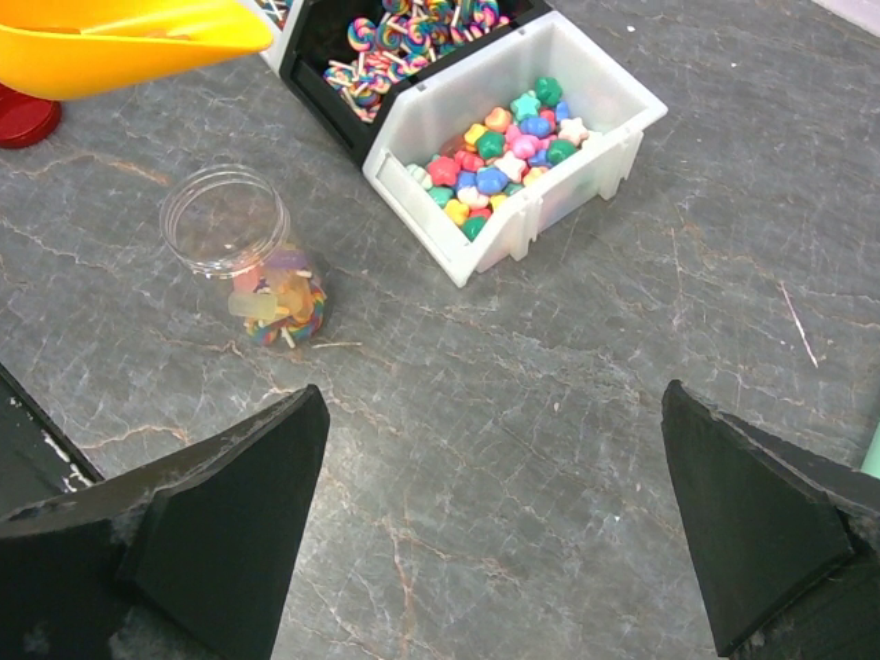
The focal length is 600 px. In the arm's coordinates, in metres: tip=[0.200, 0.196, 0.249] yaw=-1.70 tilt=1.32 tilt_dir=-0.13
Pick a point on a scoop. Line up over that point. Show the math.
Scoop: pixel (62, 48)
Spot straight below the gripper: (487, 522)
Offset right in the image ≈ -0.165 m
Offset up in the image ≈ 0.144 m
Image right, in the arm's axes = (cos(yaw), sin(yaw)) = (cos(-1.70), sin(-1.70)) = (-0.129, -0.992)
Image up, in the arm's axes = (-sin(yaw), cos(yaw)) = (0.992, -0.129)
Move = offset right × image right + offset up × image up = -0.165 × (-0.129, -0.992) + 0.144 × (0.992, -0.129) = (0.164, 0.145) m
Goal = tip + move = (0.200, 0.196) + (0.164, 0.145) = (0.364, 0.341) m
Distance to move = √(0.164² + 0.145²) = 0.219 m
Already lined up (within 0.02 m)? 0.219 ≥ 0.02, so no
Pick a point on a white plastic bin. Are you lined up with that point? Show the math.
White plastic bin: pixel (547, 48)
Spot straight below the gripper: (487, 522)
Offset right in the image ≈ 0.041 m
Offset up in the image ≈ 0.334 m
Image right, in the arm's axes = (cos(yaw), sin(yaw)) = (cos(-1.70), sin(-1.70)) = (-0.129, -0.992)
Image up, in the arm's axes = (-sin(yaw), cos(yaw)) = (0.992, -0.129)
Move = offset right × image right + offset up × image up = 0.041 × (-0.129, -0.992) + 0.334 × (0.992, -0.129) = (0.326, -0.084) m
Goal = tip + move = (0.200, 0.196) + (0.326, -0.084) = (0.526, 0.112) m
Distance to move = √(0.326² + (-0.084)²) = 0.337 m
Lined up (within 0.02 m)? 0.337 ≥ 0.02, so no
